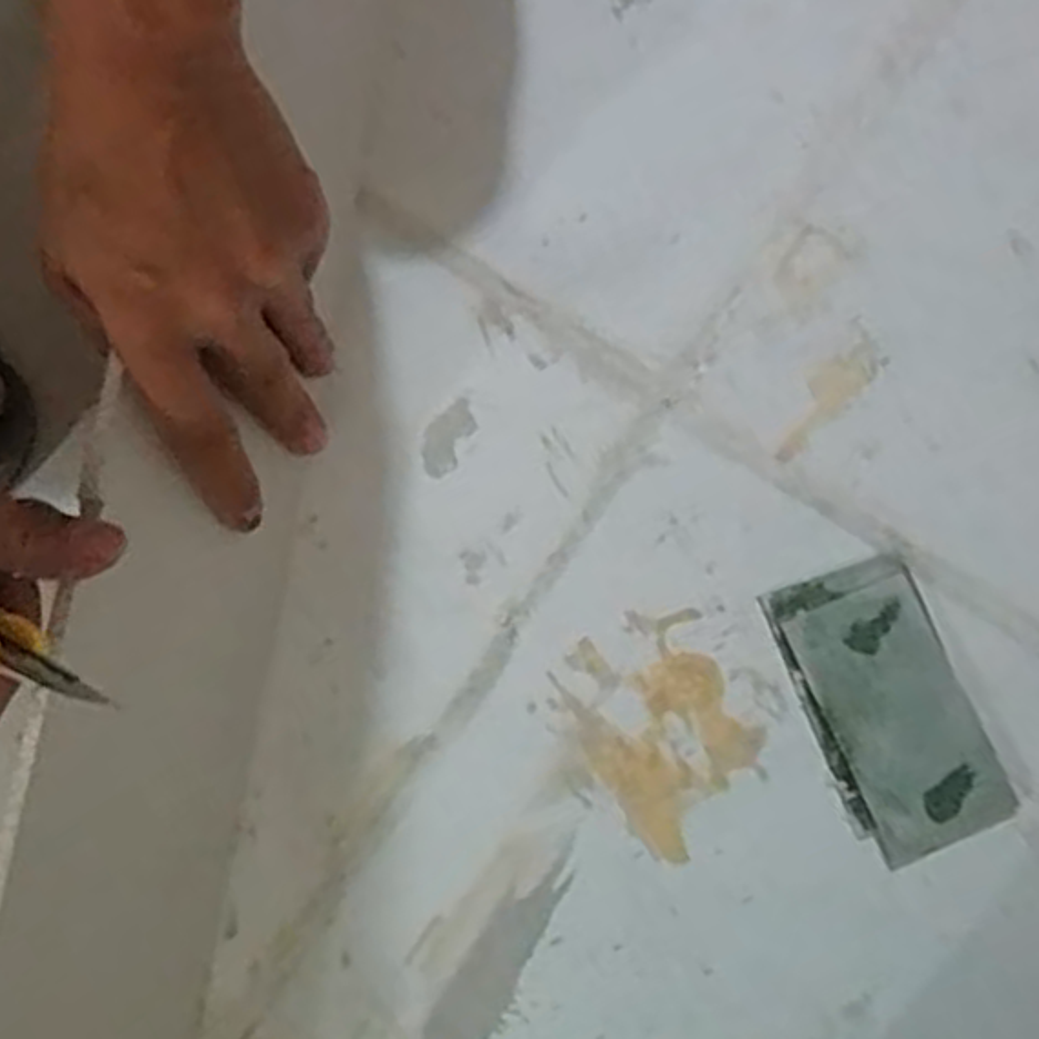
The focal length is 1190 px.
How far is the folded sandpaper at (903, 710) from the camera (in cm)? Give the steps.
Edges: (827, 574), (949, 845)
True span ~ 11.5 cm
Apparent span = sqrt((949 - 827)**2 + (845 - 574)**2) = 297 px
Distance = focal length * true span / apparent span = 1190 * 11.5 / 297 = 46.1 cm
